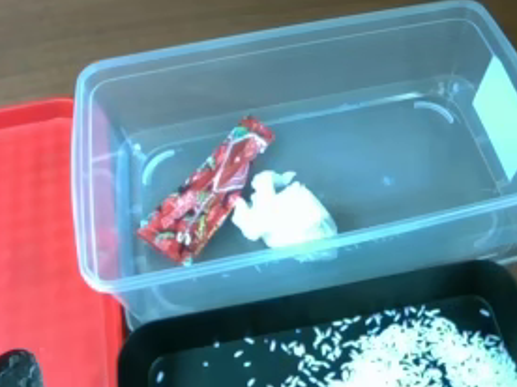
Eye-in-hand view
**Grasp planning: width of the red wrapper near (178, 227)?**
4.0 centimeters

